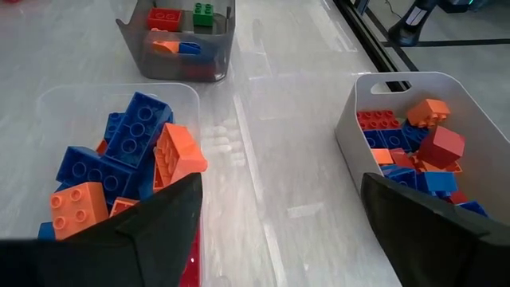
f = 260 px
- Hit the blue block near (147, 115) sideways toward the farthest side edge of the frame. Which way is that, right or left?
- Right.
- If you push the red block near (441, 147) sideways from its right side, as seen from the camera, does it move away from the gripper or toward the gripper?
- Toward the gripper.
- If the gripper is at the image centre, which way, right or left, must it move in the image to get away from the blue block near (147, 115)?
- Right.
- Measuring each object's horizontal distance from the right edge of the image, which is farther, the red block near (441, 147) or the orange block near (76, 203)?
- The orange block.
